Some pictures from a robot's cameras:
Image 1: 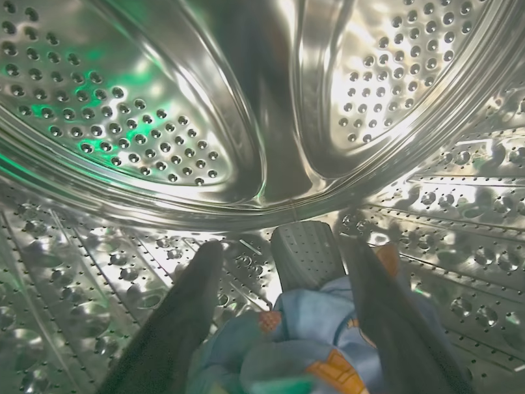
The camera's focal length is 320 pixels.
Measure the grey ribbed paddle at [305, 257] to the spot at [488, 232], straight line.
Close to 5.6 in.

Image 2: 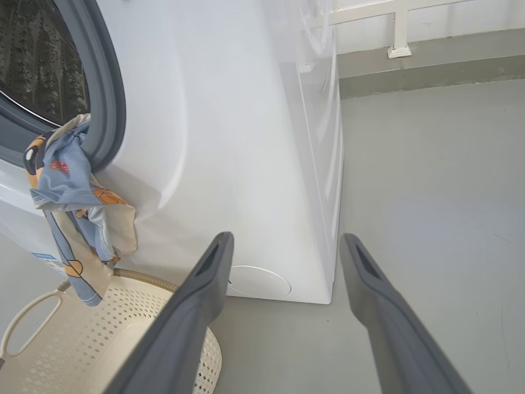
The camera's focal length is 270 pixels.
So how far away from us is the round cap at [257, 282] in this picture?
Around 15.3 in.

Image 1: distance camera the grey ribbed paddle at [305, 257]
Estimated at 10.6 in.

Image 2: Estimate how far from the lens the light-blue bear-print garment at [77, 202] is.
About 10.9 in.

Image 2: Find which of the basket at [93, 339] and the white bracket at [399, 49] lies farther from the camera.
The white bracket, I'd say.

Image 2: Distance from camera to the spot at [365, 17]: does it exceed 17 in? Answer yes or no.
Yes.

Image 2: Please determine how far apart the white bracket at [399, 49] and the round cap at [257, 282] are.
Around 34.5 in, point to point.

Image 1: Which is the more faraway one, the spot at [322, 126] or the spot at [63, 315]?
The spot at [322, 126] is deeper.

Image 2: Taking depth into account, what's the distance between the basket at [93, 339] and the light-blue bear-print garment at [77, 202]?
approx 13.3 in

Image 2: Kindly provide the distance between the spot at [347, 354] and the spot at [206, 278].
It's about 14.8 in.

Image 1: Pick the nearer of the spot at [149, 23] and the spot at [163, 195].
That would be the spot at [149, 23].

